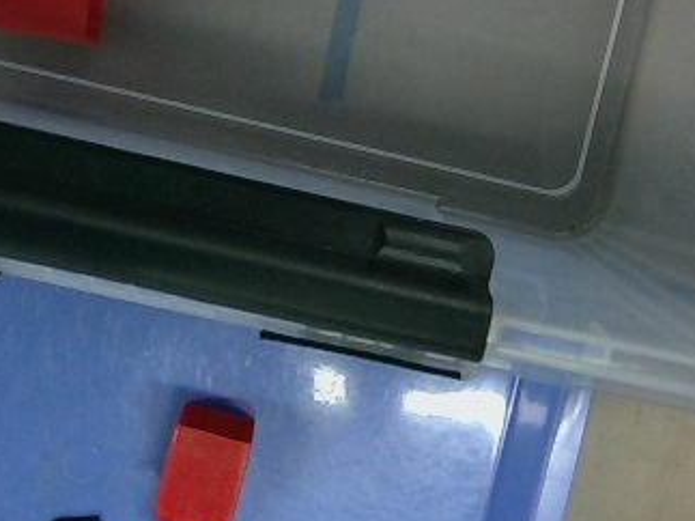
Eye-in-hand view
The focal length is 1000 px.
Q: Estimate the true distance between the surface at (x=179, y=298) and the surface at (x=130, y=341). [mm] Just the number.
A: 179
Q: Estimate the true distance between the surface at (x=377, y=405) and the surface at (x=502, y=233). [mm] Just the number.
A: 90
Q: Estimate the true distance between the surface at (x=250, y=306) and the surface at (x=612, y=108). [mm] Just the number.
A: 229
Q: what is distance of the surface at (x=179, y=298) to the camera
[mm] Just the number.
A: 250
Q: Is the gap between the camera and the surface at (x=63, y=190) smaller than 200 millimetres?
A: No.
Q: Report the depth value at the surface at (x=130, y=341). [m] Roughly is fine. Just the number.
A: 0.42
